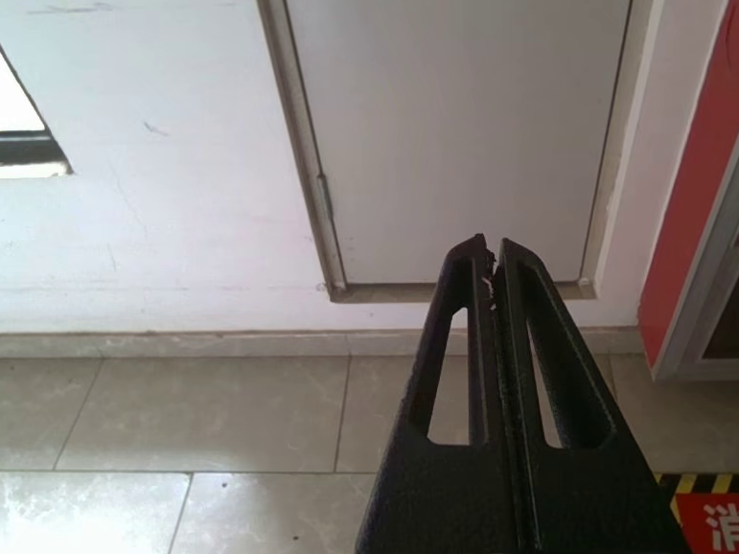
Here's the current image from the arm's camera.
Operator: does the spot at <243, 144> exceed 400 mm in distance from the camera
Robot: Yes
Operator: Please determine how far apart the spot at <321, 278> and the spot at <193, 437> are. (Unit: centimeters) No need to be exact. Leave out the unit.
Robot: 45
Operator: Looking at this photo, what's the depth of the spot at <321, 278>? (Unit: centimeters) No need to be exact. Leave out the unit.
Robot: 131
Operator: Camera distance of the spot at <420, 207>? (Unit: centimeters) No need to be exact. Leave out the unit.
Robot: 119
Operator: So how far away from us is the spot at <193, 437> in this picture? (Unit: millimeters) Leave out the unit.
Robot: 1388
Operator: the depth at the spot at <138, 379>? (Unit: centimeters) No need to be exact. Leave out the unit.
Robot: 152
